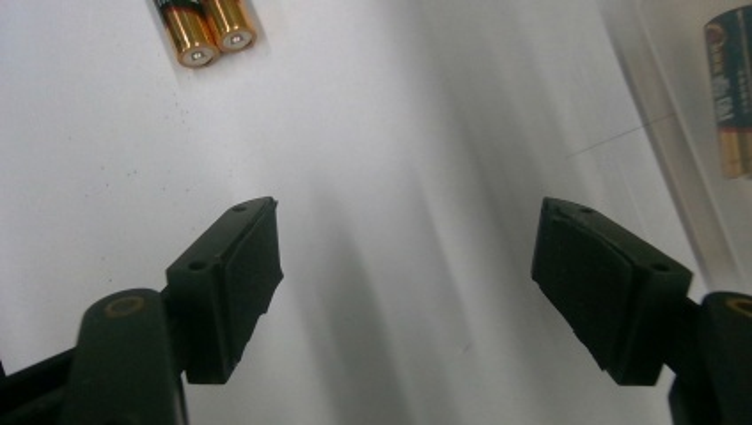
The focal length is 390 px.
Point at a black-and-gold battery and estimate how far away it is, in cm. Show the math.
Location: (199, 50)
Edges: (168, 37), (205, 23)
Span in the image = √((205 - 168)² + (37 - 23)²) = 40 px
Physical span ≈ 1.3 cm
Distance from the camera = focal length × physical span / span in the image = 390 × 1.3 / 40 = 12.7 cm
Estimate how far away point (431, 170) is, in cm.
14.0
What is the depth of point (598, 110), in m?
0.145
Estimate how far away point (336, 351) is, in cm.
13.4
